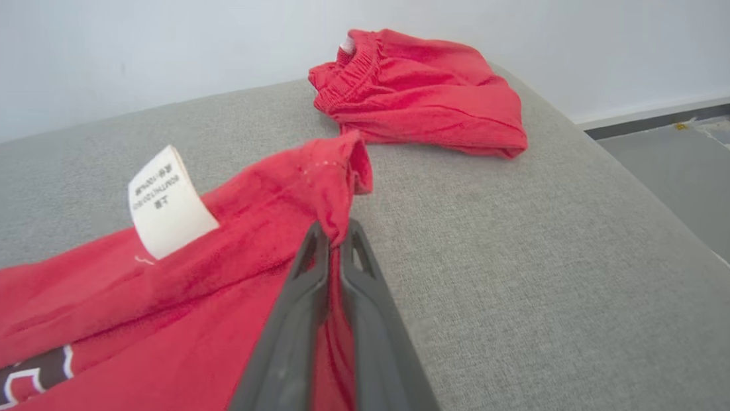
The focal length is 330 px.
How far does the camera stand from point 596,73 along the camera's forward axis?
0.65 m

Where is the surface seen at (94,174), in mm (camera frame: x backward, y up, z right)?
(-265, 28, -233)

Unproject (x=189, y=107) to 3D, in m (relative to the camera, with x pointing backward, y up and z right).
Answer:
(-0.348, 0.107, -0.191)

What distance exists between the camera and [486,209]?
0.721 feet

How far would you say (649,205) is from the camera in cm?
22.5

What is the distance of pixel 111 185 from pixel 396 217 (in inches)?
9.02

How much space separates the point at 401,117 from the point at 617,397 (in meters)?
0.20

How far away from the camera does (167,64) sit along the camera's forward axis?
47.2cm

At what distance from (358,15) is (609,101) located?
560mm

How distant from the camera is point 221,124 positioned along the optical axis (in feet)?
1.01

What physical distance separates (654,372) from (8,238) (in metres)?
0.41

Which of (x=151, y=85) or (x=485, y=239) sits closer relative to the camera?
(x=485, y=239)

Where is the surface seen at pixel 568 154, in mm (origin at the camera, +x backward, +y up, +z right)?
(-263, 40, 159)

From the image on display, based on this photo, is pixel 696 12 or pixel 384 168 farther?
pixel 696 12

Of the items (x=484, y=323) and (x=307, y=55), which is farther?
(x=307, y=55)

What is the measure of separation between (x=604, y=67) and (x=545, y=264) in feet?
2.10

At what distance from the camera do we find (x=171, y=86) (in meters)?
0.49

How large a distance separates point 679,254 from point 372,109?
217mm

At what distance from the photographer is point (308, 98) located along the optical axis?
13.24 inches

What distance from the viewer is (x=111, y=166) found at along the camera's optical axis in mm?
270

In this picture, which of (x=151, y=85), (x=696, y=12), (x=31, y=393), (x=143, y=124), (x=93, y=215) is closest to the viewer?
(x=31, y=393)

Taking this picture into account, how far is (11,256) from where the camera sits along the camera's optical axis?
0.20 meters

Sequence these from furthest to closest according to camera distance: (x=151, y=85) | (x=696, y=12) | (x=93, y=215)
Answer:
(x=696, y=12) → (x=151, y=85) → (x=93, y=215)
